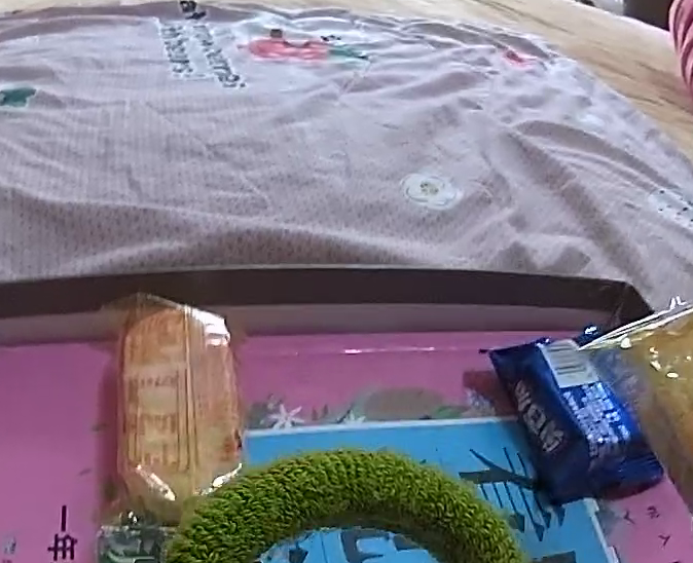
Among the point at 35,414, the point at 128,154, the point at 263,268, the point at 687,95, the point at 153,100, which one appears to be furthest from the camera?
the point at 687,95

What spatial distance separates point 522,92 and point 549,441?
41.9 cm

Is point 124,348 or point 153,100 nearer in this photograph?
point 124,348

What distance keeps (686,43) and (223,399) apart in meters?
0.895

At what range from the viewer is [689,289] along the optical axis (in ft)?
1.196

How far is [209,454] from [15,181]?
0.703 ft

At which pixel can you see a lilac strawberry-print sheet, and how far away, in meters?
(110, 144), 0.349 meters

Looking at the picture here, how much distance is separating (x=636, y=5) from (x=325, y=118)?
112.14 inches

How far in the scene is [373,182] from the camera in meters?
0.361

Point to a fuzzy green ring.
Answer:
(420, 534)

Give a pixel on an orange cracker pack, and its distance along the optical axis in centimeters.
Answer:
(175, 403), 19.0 centimeters

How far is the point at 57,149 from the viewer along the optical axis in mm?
338

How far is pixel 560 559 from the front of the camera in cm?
20.3

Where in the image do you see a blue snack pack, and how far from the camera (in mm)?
(574, 421), 223 mm

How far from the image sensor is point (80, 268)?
0.874 ft

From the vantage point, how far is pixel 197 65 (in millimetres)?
483

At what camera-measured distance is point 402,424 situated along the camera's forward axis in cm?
23.5

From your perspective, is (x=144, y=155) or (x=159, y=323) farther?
(x=144, y=155)

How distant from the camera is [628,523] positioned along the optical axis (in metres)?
0.221

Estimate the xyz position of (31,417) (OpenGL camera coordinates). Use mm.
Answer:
(-111, -46, -201)

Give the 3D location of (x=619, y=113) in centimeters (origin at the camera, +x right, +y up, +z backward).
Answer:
(28.7, 18.3, -60.4)
